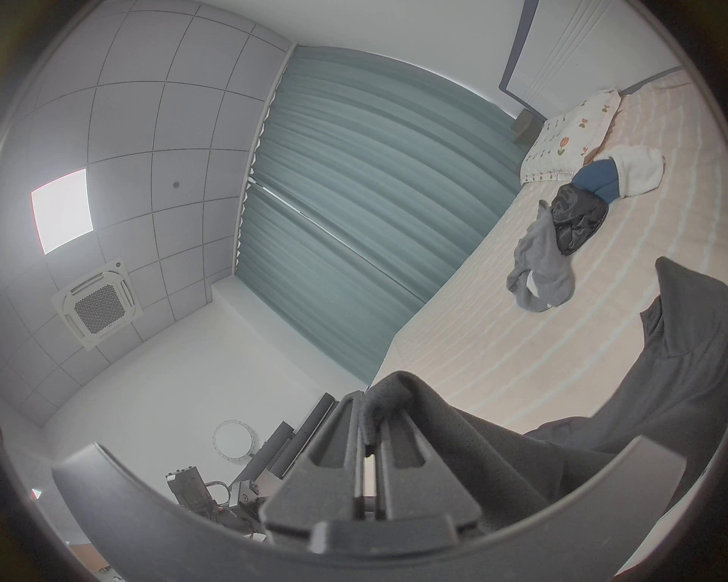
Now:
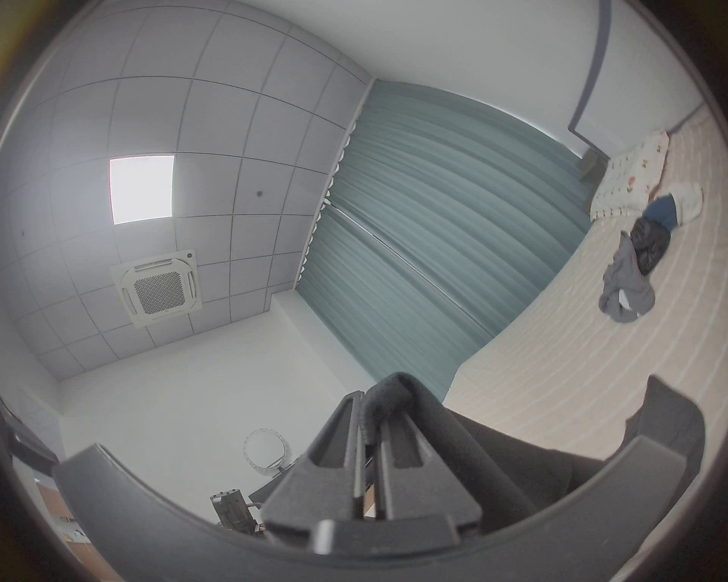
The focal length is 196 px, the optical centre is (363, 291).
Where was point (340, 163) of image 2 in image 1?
[261, 137]
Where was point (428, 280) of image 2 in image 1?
[358, 253]
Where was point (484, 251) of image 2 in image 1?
[410, 219]
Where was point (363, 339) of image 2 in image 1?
[307, 317]
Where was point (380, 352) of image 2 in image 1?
[325, 328]
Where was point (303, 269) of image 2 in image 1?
[238, 253]
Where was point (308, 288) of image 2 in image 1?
[247, 272]
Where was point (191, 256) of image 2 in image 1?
[120, 264]
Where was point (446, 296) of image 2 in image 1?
[377, 268]
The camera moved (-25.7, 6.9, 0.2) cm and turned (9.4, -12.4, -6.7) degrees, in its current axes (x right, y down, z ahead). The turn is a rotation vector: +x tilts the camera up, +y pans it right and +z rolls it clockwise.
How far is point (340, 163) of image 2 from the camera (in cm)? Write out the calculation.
Match in image 1: (261, 137)
Lens distortion: too large to triangulate
Depth by eye ≈ 219.7 cm
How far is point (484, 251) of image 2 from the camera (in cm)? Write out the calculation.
Match in image 1: (410, 219)
Lens distortion: too large to triangulate
Depth by eye ≈ 151.2 cm
